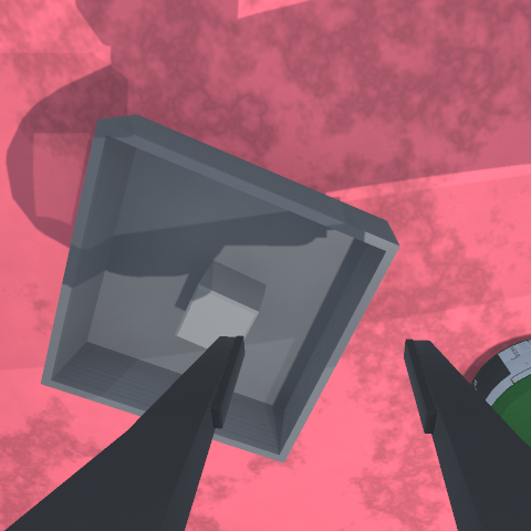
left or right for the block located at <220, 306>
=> left
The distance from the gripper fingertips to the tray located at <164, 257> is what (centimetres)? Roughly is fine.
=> approximately 14 cm
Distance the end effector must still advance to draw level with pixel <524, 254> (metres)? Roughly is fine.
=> approximately 0.11 m
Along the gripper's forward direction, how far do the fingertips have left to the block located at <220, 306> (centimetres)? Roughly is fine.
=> approximately 8 cm
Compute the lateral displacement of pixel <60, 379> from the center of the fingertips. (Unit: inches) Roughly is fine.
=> 5 in left
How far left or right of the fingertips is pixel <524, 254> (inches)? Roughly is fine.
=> 4 in right
